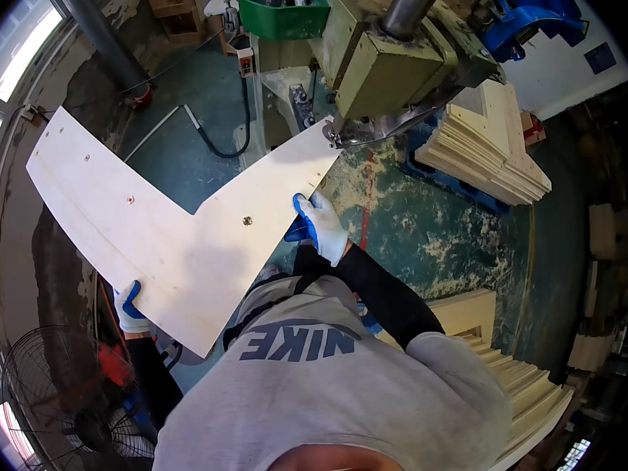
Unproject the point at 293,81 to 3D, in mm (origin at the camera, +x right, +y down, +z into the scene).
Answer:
(-57, -459, 610)

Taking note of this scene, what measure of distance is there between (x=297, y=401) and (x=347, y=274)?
265 mm

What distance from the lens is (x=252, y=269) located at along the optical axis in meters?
0.410

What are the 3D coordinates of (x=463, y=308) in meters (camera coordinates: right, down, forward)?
(0.969, 0.464, 1.283)

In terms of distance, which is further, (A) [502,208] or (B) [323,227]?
(A) [502,208]

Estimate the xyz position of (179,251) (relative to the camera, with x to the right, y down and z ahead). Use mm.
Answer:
(-242, 29, 385)

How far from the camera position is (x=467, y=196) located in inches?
65.08

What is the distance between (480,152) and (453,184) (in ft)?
1.529

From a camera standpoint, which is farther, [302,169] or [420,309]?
[302,169]

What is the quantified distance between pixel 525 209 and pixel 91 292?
13.262 ft

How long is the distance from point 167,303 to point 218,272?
122 mm

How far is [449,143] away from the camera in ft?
3.720

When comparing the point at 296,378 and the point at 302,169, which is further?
the point at 302,169

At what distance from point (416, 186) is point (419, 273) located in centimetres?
61.8

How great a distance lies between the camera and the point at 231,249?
1.332ft

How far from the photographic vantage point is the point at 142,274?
1.198ft

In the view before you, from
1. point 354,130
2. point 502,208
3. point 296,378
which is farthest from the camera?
point 502,208

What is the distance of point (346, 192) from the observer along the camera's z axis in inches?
59.97

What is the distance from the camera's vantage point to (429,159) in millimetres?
1378

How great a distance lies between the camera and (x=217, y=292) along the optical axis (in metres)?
0.395

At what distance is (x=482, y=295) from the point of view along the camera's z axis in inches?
50.70

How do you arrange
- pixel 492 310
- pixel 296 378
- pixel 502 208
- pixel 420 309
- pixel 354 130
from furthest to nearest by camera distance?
pixel 502 208 → pixel 492 310 → pixel 354 130 → pixel 420 309 → pixel 296 378

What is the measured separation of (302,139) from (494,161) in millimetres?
1396
